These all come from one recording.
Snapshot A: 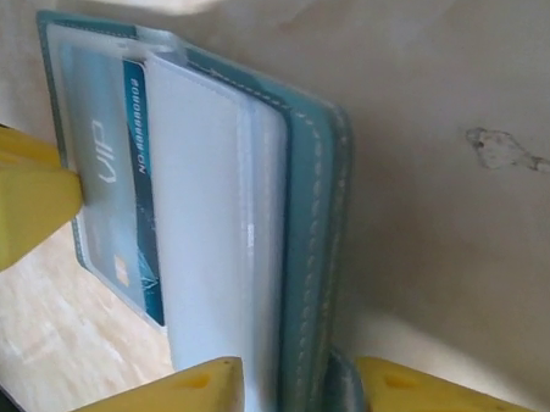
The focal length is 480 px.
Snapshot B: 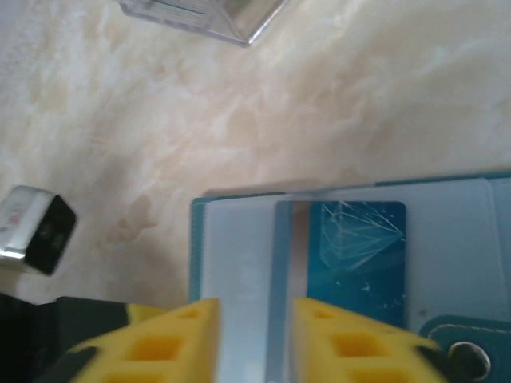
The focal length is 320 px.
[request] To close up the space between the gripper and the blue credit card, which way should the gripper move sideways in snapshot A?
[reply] Left
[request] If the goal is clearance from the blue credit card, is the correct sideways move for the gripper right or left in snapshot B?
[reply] Left
